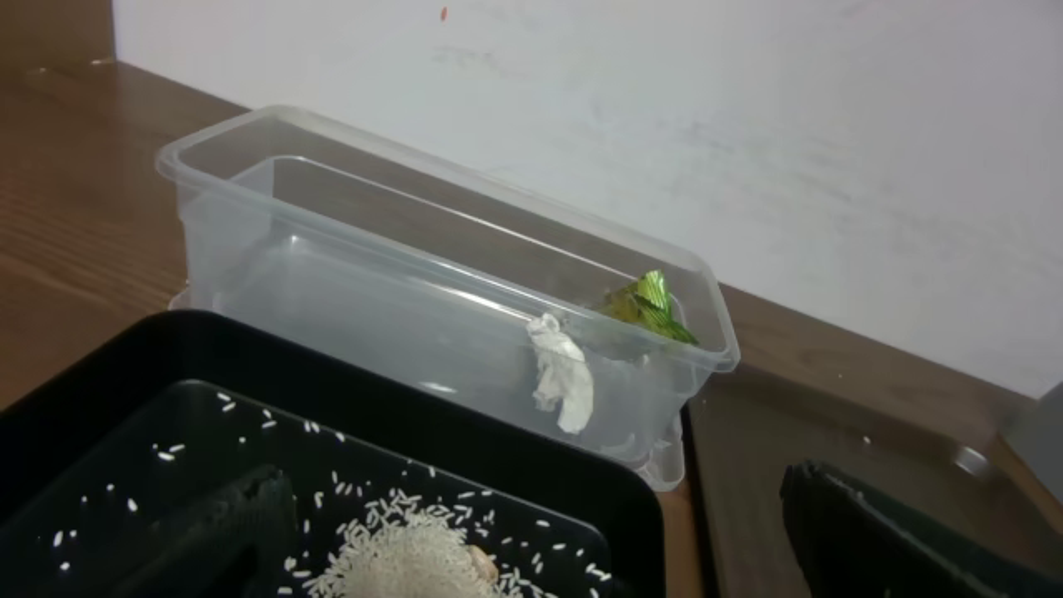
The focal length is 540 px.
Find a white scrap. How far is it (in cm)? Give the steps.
Position in the image: (567, 382)
Edge pixels: (538, 376), (588, 370)
Size in pixels = sqrt((588 - 538)^2 + (376 - 370)^2) = 50 px
Physical size: about 2.7 cm
Depth = focal length * physical size / size in pixels = 540 * 2.7 / 50 = 29.2 cm
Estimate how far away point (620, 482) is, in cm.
27.2
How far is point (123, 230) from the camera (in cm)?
36.3
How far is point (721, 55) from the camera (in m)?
0.505
